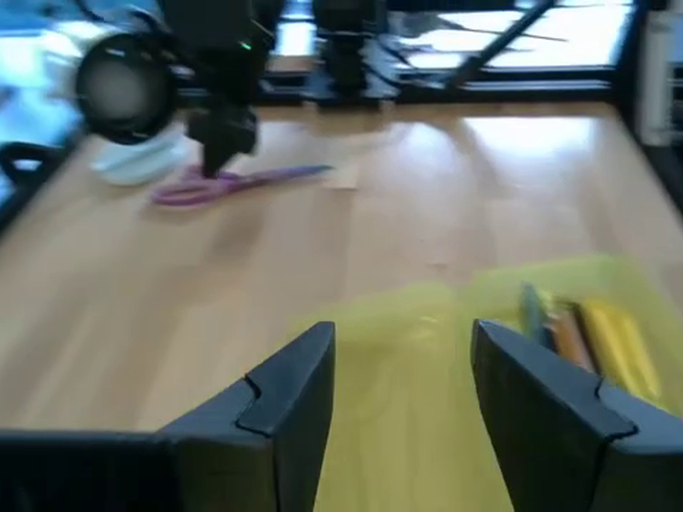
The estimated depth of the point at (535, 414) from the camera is 2.8 inches.
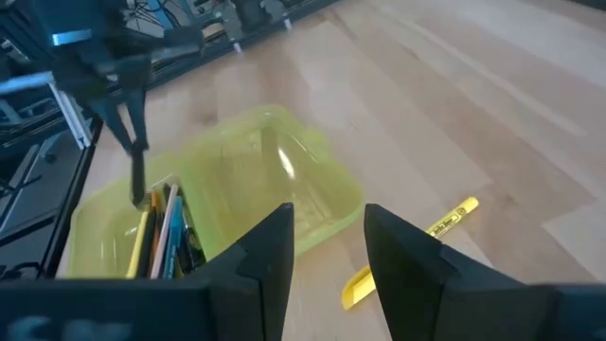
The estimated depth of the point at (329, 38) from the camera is 20.4 inches.
